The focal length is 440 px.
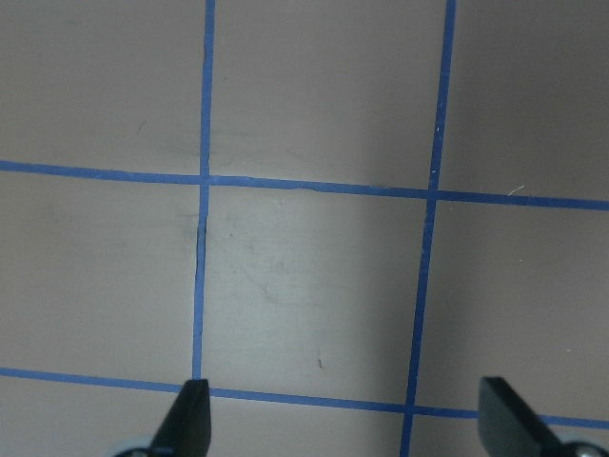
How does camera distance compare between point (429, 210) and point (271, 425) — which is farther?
point (271, 425)

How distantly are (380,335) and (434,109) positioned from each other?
247mm

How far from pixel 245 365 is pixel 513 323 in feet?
0.975

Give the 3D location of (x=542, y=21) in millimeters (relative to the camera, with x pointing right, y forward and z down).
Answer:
(232, 435, -205)

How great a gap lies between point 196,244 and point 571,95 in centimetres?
41.8

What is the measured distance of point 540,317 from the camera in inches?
18.55

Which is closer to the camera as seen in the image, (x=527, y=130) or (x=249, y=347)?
(x=527, y=130)

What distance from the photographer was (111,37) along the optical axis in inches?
18.01

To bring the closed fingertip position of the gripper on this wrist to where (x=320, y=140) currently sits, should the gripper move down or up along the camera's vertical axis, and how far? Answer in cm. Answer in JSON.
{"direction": "up", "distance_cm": 15.0}

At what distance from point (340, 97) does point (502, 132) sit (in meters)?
0.170

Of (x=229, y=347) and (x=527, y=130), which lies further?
(x=229, y=347)

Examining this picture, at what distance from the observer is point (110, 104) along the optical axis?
46.6 centimetres

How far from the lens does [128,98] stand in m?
0.465

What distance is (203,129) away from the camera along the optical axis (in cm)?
46.5

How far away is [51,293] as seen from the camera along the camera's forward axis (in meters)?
0.496

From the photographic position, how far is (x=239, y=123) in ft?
1.517

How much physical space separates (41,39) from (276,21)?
25.0 centimetres

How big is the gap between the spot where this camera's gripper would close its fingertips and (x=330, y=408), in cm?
36.6

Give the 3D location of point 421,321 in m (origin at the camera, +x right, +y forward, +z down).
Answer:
(0.122, 0.479, 0.102)

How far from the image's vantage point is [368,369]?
488 mm

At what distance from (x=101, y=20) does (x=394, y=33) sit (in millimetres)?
303

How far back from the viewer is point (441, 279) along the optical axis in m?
0.472

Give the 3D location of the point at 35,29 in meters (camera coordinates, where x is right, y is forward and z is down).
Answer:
(-0.287, 0.460, -0.208)

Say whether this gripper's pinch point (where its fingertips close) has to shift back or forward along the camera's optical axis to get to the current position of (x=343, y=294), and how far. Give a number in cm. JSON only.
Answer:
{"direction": "forward", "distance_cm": 31.9}

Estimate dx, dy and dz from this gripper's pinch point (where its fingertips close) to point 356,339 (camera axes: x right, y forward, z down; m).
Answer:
(0.041, 0.324, 0.065)
